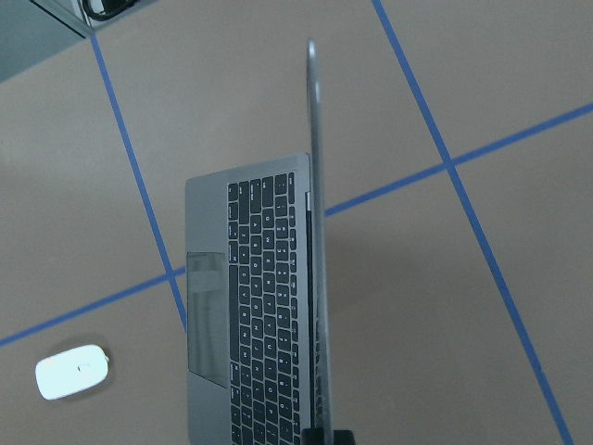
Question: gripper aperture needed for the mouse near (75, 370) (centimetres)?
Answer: The mouse near (75, 370): about 6.1 centimetres.

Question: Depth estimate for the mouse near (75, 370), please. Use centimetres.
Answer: Maybe 61.2 centimetres.

